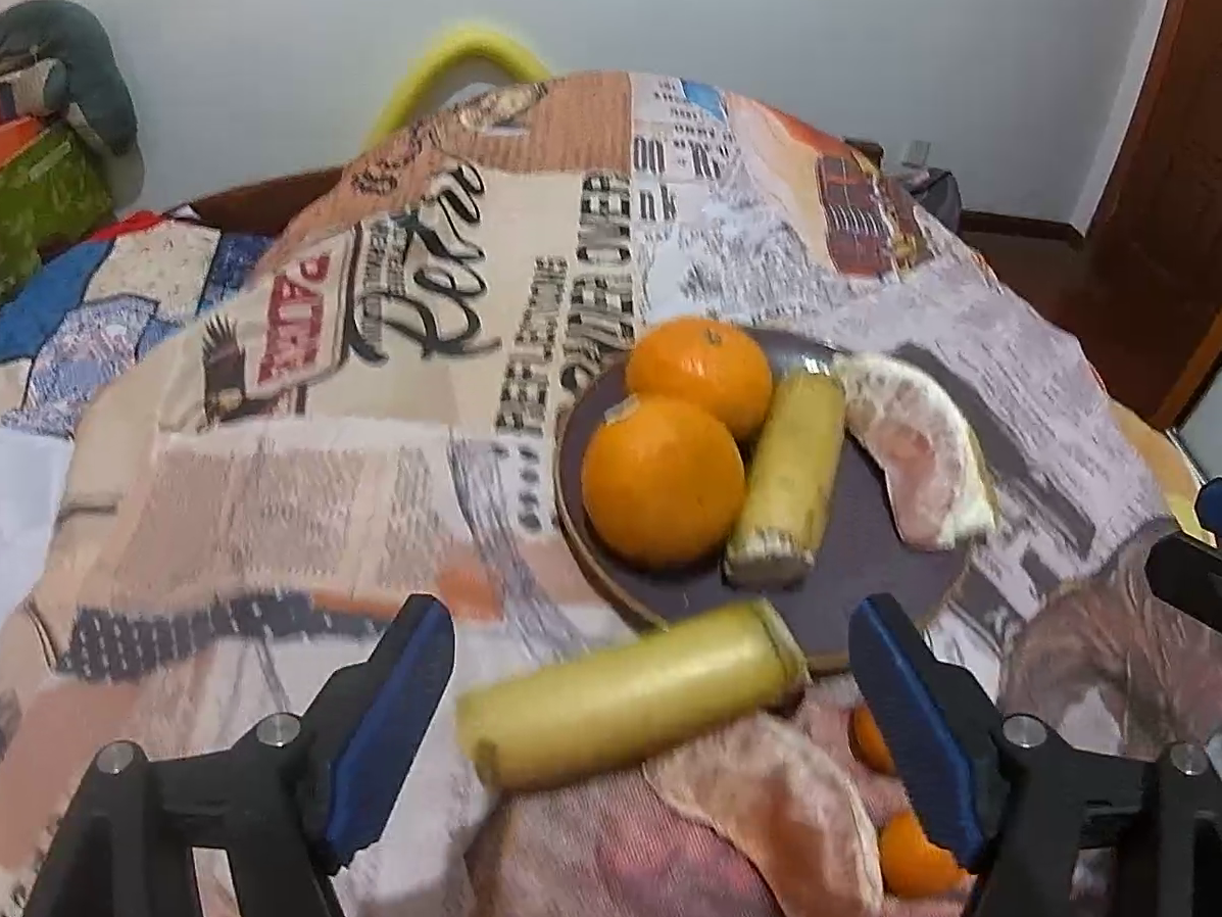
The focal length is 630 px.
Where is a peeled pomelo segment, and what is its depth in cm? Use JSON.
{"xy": [905, 419], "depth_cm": 28.6}
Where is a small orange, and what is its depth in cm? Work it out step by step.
Location: (694, 358)
Opposite edges: (638, 340), (771, 398)
Apparent size = sqrt((771 - 638)^2 + (398 - 340)^2) = 145 px
Real size ≈ 6.4 cm
Depth = focal length * real size / apparent size = 630 * 6.4 / 145 = 27.8 cm
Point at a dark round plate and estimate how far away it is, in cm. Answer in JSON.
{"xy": [865, 557], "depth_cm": 26.2}
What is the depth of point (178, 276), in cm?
65.7
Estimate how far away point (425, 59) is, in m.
1.155
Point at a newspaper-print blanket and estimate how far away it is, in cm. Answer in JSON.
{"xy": [337, 446], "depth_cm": 26.3}
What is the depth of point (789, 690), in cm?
18.2
